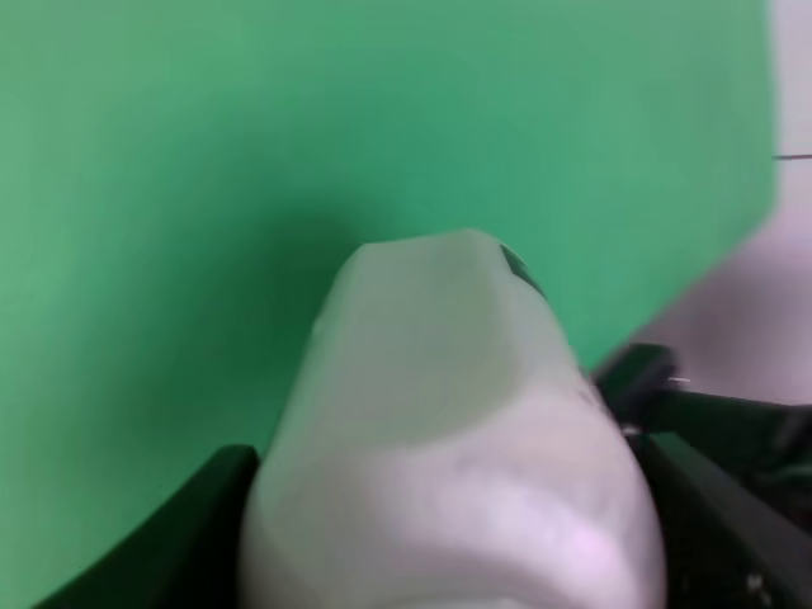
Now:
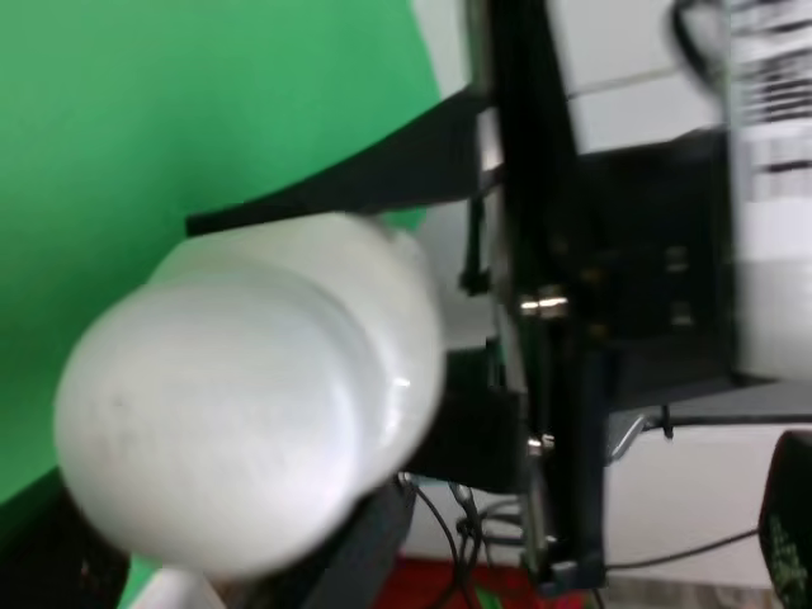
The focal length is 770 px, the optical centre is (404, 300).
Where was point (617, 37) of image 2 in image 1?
out of view
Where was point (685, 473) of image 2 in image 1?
out of view
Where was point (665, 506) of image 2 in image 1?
out of view
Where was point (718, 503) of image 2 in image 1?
out of view
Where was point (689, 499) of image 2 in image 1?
out of view
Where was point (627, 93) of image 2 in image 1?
out of view
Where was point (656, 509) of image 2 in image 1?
out of view
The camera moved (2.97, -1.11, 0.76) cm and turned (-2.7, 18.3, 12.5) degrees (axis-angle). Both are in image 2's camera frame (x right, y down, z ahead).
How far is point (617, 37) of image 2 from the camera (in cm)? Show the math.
Match in image 1: out of view, so can't triangulate
Depth by eye ≈ 65.4 cm
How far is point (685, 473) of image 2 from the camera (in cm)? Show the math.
Match in image 1: out of view, so can't triangulate
Depth by eye ≈ 113.2 cm
